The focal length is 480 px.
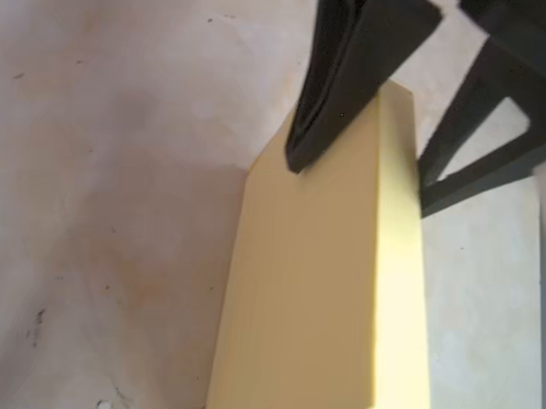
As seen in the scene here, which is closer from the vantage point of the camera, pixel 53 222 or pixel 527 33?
pixel 527 33

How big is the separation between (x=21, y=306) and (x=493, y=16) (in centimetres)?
21.0

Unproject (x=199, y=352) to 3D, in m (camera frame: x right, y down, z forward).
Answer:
(-0.036, 0.068, 0.236)

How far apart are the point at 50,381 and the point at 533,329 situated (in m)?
0.306

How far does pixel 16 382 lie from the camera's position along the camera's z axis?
0.658 ft

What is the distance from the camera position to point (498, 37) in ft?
0.445

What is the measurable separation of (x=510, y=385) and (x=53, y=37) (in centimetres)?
34.3

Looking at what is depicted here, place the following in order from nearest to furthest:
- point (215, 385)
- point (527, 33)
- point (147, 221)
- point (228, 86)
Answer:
point (527, 33)
point (215, 385)
point (147, 221)
point (228, 86)

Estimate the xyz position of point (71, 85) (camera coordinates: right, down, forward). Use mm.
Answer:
(-114, -63, 273)

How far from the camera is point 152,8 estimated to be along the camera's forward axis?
1.063 ft

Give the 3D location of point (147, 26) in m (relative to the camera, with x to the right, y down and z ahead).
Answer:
(-0.082, -0.109, 0.315)

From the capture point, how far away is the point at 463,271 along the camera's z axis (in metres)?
0.335

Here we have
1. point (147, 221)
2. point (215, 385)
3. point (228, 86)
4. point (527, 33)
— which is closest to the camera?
point (527, 33)

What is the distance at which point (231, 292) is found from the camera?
249mm

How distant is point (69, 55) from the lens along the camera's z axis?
0.282 metres

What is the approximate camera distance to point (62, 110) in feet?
0.866

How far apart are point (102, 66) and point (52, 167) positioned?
0.073m

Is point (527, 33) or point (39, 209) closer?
point (527, 33)

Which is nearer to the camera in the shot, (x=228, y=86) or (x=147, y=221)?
(x=147, y=221)

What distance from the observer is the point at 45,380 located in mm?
205

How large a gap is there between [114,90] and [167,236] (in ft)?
0.297

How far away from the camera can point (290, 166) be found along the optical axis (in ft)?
0.613

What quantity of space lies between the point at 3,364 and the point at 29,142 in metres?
0.104
